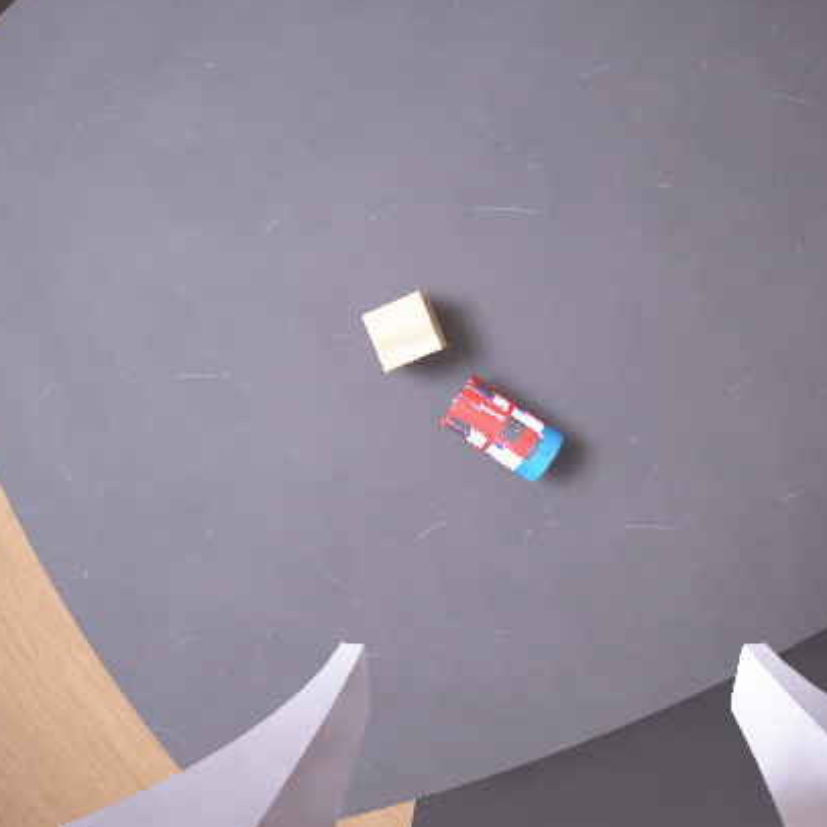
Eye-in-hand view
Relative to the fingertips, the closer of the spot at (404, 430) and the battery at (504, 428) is the battery at (504, 428).
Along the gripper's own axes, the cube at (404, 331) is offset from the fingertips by 62 millimetres left, 63 millimetres up and 223 millimetres forward.
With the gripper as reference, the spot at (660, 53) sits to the right.
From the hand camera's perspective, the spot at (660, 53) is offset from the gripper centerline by 245 millimetres up.
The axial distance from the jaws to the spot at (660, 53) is 255 millimetres.
